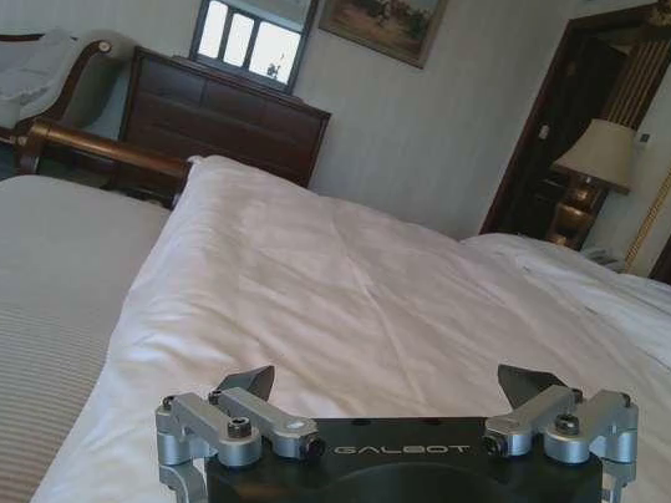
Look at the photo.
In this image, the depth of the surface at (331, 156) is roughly 361.8 cm.
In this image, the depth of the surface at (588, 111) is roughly 354.0 cm.
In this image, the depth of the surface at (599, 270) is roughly 164.1 cm.
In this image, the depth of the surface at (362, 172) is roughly 369.5 cm.
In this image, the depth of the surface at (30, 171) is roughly 147.1 cm.
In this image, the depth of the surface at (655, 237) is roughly 237.7 cm.
